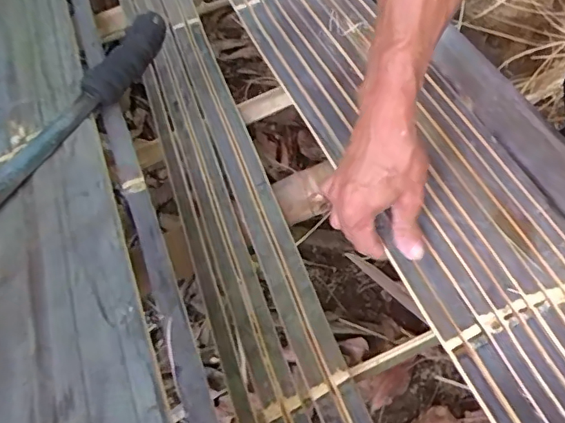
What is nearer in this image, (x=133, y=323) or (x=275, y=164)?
(x=133, y=323)

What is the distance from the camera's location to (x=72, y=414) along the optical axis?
0.344 meters

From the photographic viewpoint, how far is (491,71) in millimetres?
540

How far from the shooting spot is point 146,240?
432mm

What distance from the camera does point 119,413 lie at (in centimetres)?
33.4

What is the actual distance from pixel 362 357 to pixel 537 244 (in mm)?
392

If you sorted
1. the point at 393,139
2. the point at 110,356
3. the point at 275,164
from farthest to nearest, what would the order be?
the point at 275,164
the point at 393,139
the point at 110,356

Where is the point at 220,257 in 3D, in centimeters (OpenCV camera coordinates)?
(-5.7, 4.3, 49.3)

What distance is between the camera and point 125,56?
1.850ft

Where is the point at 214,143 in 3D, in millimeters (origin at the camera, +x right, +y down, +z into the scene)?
(-73, -75, 579)

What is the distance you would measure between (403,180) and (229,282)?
18.3 cm

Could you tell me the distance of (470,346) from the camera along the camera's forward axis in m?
0.413

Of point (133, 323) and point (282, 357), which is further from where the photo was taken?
point (282, 357)

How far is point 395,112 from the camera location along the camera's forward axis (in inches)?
15.55

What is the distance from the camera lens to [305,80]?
596mm

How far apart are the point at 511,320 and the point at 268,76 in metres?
0.814

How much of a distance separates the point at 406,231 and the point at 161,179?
606 mm

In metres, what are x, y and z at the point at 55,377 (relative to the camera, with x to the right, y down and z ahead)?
(-0.152, 0.113, 0.365)

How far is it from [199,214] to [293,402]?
21.6cm

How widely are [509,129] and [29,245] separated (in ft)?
1.525

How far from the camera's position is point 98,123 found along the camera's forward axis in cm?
53.8

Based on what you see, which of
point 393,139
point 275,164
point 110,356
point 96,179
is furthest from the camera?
point 275,164

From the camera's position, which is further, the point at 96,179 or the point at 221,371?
the point at 96,179
